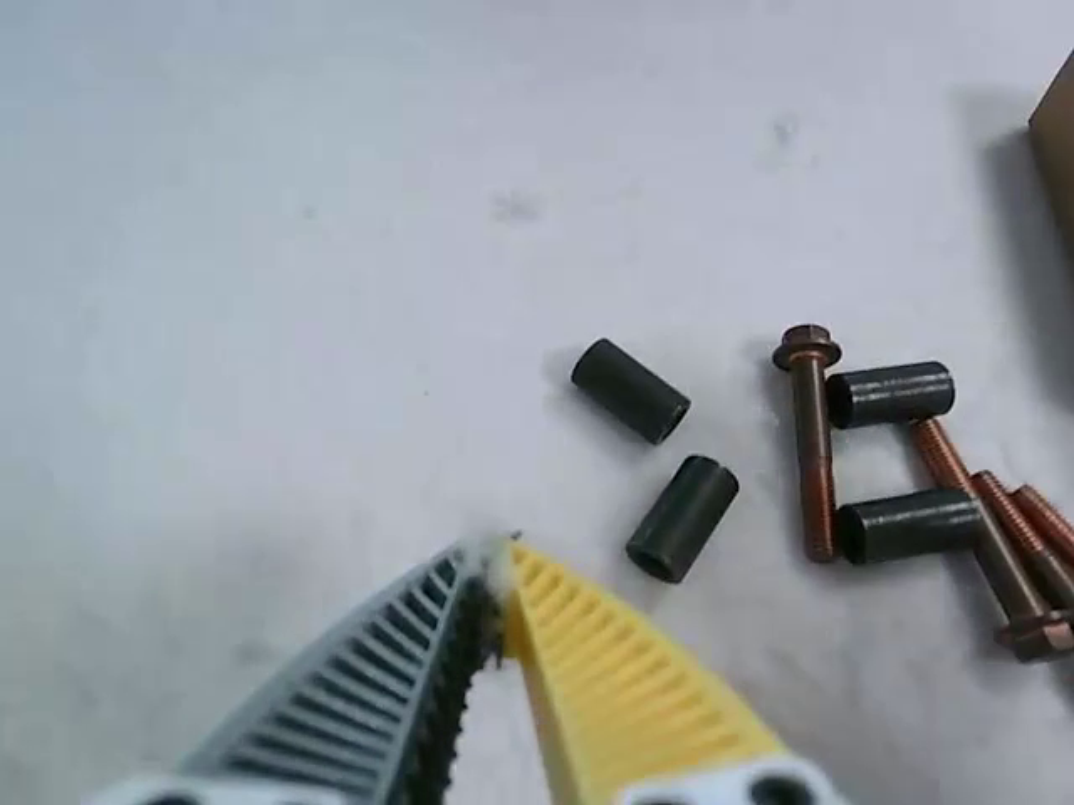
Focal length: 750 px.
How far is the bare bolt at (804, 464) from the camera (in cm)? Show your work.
Real size: about 6.9 cm
Opposite edges: (803, 547), (807, 325)
Size in pixels = sqrt((807 - 803)^2 + (547 - 325)^2) = 222 px
Depth = focal length * real size / size in pixels = 750 * 6.9 / 222 = 23.3 cm
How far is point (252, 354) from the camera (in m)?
0.245
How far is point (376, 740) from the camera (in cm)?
8.5
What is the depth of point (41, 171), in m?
0.286
